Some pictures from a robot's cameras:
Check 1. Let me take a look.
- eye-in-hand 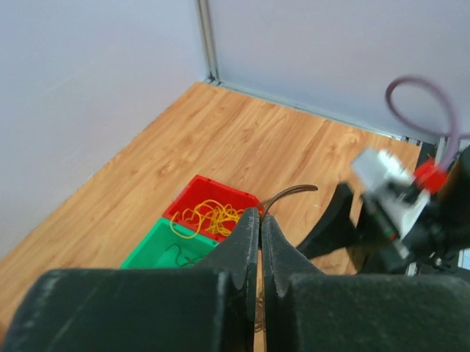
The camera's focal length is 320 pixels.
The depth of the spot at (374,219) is 28.4 cm.
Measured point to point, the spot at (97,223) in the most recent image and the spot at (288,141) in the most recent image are 49.7 cm apart.
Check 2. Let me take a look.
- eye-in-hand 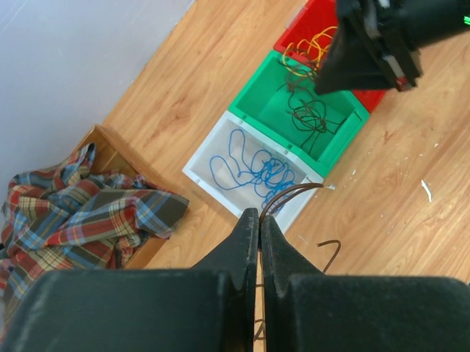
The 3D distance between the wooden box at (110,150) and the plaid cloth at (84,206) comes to 15.2 cm.
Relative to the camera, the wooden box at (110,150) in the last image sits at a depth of 61.5 cm.
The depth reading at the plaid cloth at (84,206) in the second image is 49.7 cm.
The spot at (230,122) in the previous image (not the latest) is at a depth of 90.4 cm.
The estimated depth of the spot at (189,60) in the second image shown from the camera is 65.8 cm.
